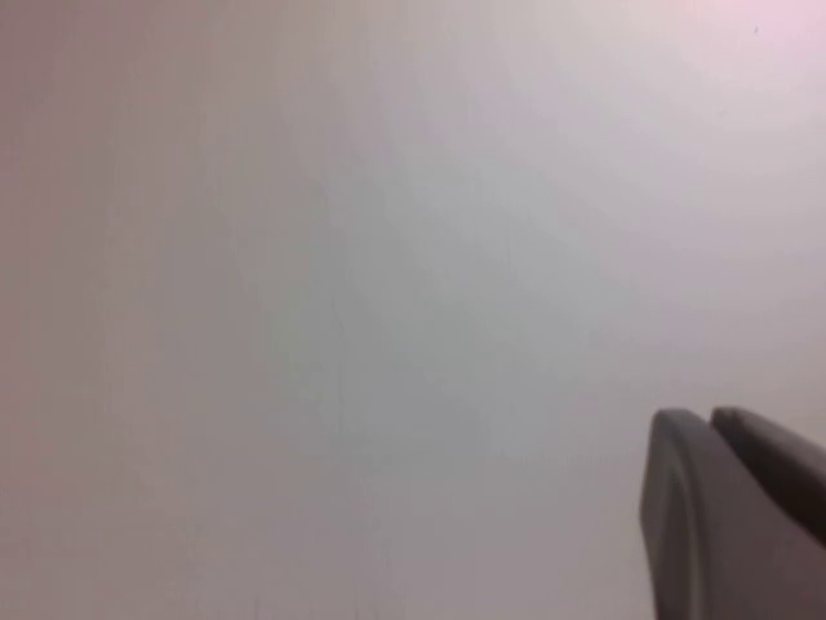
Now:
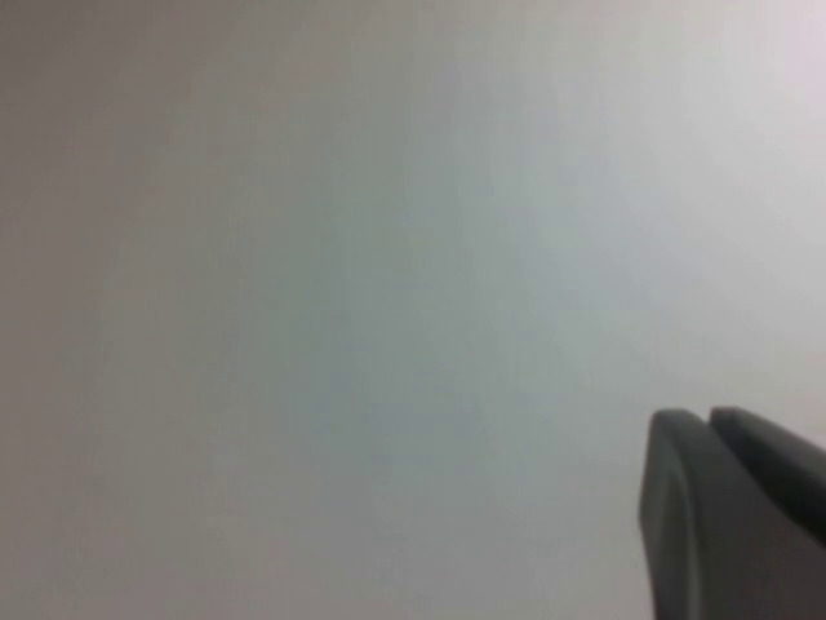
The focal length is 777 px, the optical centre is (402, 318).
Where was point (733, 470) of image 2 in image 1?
on the gripper
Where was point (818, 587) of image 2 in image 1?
on the gripper
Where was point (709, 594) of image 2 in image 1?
on the gripper
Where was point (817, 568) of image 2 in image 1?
on the gripper
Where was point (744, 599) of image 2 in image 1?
on the gripper
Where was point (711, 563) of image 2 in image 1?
on the gripper
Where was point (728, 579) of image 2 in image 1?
on the gripper
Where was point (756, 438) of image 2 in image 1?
on the gripper
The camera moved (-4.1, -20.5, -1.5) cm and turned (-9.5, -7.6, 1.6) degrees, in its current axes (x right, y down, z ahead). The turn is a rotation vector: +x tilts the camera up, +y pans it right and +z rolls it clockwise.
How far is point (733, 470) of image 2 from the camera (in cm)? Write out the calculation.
In image 1: it moves with the camera, so can't triangulate
Estimated depth ≈ 8.1 cm
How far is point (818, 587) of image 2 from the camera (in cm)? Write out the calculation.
In image 1: it moves with the camera, so can't triangulate
Estimated depth ≈ 4.5 cm
